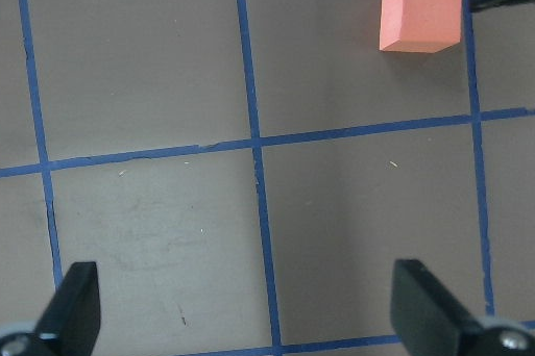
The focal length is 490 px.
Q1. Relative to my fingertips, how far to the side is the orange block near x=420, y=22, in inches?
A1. right: 7.2 in

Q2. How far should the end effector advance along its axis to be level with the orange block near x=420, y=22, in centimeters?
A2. 33.9 cm

